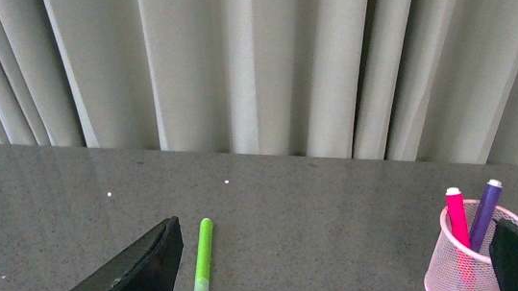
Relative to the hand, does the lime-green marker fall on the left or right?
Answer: Left!
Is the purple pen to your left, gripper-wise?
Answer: No.
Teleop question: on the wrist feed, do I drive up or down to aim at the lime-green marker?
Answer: Should be down.
